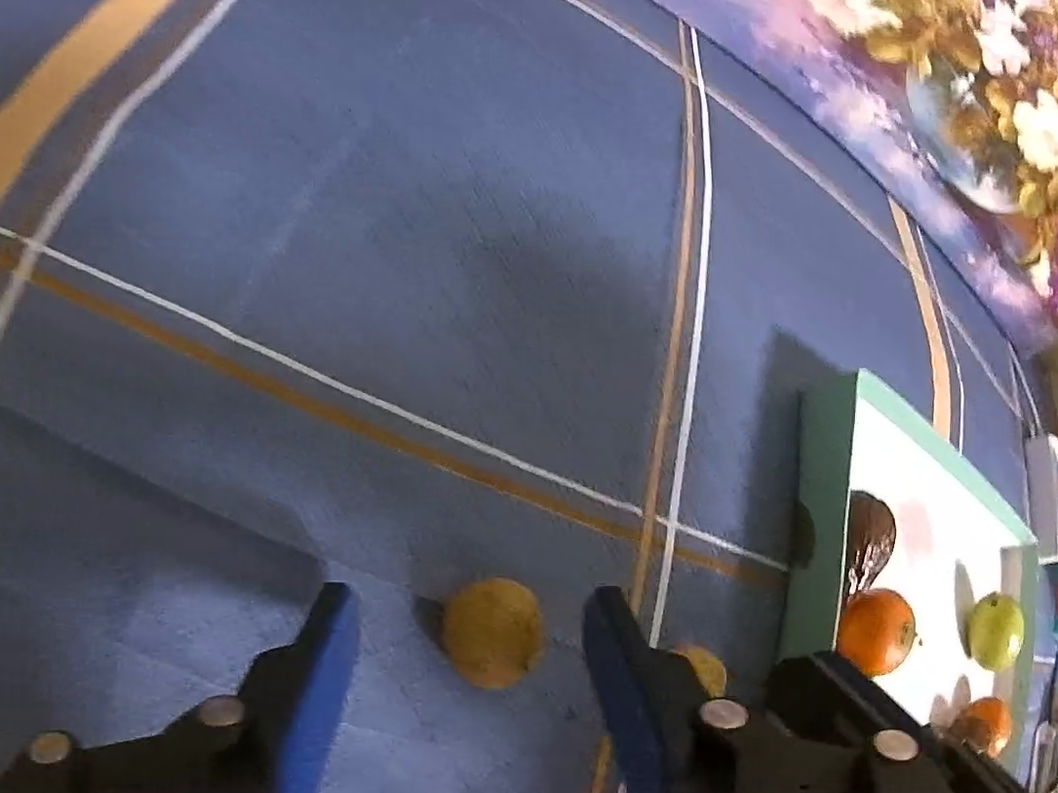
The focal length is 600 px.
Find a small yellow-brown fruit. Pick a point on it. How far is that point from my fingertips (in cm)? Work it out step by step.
Where the fingertips would meet: at (464, 595), depth ≈ 13.1 cm
Small yellow-brown fruit: at (491, 631), depth ≈ 12.7 cm
Forward = object depth - fingertip depth = 12.7 - 13.1 = -0.4 cm
Right of the fingertips ≈ 0.6 cm
Down from the fingertips ≈ 0.7 cm
Straight-line distance = √(forward² + right² + down²) = √((-0.4)² + 0.6² + 0.7²) = 1.0 cm
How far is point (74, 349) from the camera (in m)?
0.122
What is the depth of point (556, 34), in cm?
21.4
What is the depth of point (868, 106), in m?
0.279
